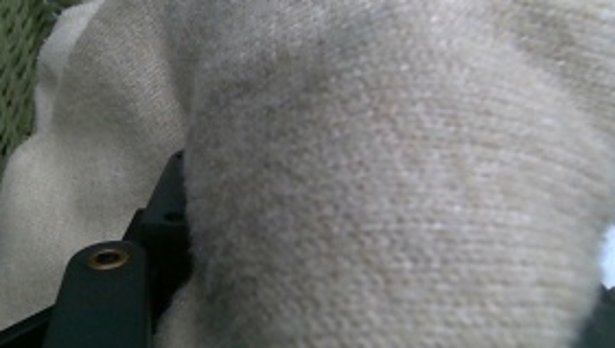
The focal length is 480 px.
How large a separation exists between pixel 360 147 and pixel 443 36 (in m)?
0.018

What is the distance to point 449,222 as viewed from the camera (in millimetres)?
54

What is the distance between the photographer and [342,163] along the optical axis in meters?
0.058

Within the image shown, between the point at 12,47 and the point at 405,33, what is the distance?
0.248 metres

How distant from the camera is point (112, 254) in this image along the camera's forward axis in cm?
8.1

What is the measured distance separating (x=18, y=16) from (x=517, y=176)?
27.5 cm

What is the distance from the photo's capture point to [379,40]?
61 millimetres

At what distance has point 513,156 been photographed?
5.7 centimetres

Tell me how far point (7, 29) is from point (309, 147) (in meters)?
0.238

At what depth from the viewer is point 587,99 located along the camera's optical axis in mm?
65

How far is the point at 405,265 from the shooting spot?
54mm

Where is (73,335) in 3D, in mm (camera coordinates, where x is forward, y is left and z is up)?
(62, 32, -22)

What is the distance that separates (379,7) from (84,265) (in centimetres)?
6.1

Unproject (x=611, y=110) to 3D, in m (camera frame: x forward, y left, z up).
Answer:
(0.065, -0.039, 0.008)

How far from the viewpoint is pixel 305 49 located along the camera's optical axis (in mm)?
66

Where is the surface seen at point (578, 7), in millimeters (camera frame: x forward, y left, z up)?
(62, -34, 21)

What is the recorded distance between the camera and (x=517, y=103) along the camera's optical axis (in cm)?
5.9

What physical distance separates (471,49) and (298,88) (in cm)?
2.2
